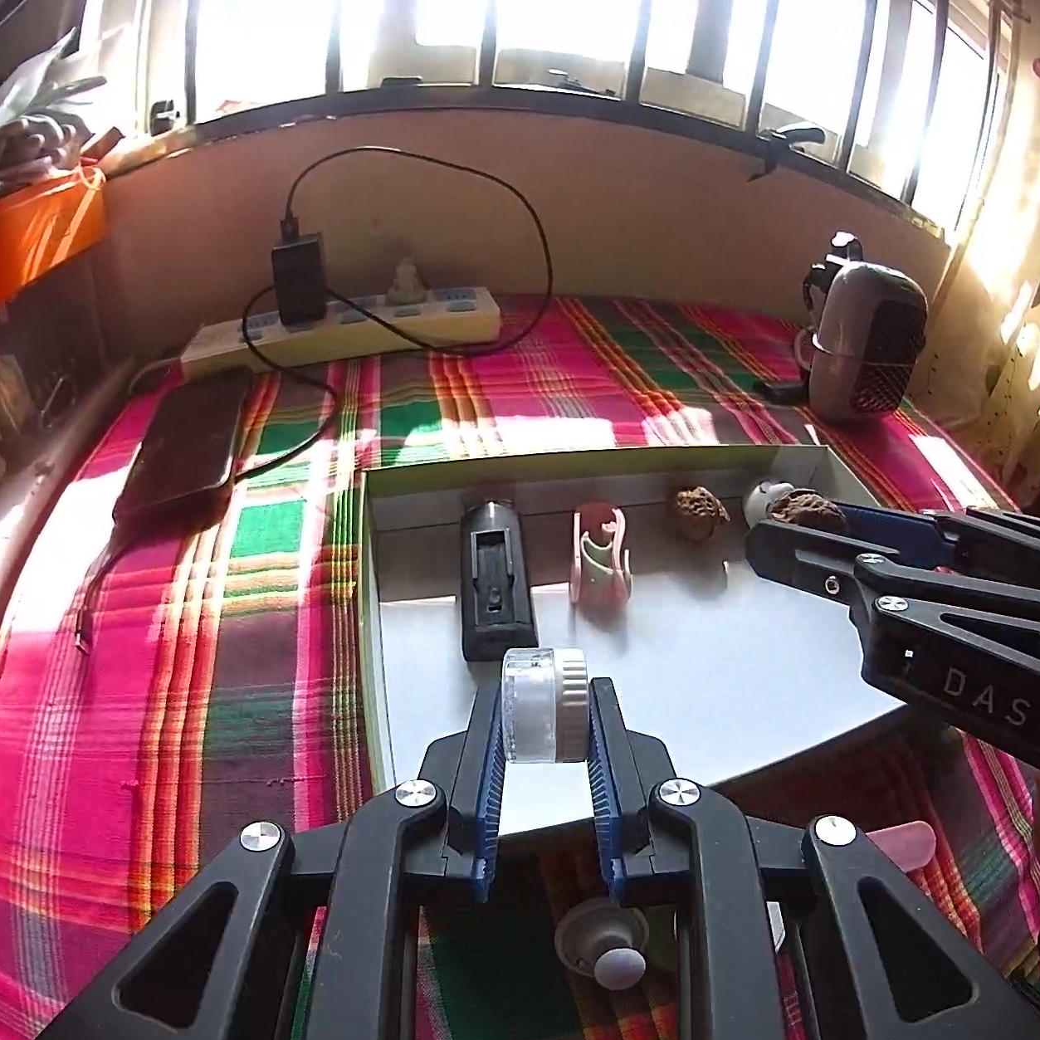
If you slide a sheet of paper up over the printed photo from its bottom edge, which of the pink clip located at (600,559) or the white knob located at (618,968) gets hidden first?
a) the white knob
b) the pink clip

a) the white knob

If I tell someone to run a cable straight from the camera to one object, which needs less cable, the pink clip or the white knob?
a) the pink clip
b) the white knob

b) the white knob

